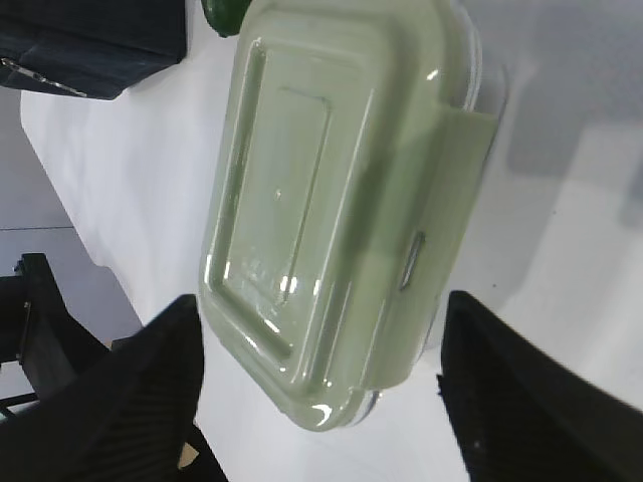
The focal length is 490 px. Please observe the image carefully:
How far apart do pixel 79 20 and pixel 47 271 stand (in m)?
0.394

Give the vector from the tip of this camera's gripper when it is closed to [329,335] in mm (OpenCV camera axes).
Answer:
(3, 10, 35)

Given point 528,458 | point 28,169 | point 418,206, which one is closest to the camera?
point 528,458

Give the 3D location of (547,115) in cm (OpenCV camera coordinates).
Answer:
(7.5, -3.6, 16.6)

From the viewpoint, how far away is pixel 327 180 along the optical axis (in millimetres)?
153

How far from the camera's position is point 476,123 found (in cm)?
13.6

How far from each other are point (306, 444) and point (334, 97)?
0.630 ft

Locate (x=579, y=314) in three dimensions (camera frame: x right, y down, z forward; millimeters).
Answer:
(82, 29, 159)

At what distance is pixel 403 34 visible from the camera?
0.436 feet

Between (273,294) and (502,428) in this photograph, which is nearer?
(502,428)

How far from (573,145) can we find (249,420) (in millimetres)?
240

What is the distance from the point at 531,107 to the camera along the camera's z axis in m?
0.170

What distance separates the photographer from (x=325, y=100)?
0.154m

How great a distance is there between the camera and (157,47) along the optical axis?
338 mm

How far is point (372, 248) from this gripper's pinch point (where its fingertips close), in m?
0.033

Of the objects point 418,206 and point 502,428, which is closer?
point 502,428

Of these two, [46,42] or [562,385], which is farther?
[46,42]

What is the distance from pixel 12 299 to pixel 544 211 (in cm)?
59.2

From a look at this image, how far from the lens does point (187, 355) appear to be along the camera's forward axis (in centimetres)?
10.7

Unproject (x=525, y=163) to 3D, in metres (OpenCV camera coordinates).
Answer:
(0.070, -0.021, 0.172)

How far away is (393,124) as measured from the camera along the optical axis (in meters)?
0.136

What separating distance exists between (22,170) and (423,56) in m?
1.679

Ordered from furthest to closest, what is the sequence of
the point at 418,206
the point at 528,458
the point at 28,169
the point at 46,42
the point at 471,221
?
1. the point at 28,169
2. the point at 46,42
3. the point at 471,221
4. the point at 418,206
5. the point at 528,458

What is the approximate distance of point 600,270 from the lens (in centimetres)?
15.4

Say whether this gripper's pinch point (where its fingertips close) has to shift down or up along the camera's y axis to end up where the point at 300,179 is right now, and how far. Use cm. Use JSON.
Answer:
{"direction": "up", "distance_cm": 4.0}

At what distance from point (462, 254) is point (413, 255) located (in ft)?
0.183

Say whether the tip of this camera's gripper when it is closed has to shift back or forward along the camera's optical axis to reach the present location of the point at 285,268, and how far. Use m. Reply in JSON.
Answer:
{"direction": "forward", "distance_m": 0.049}
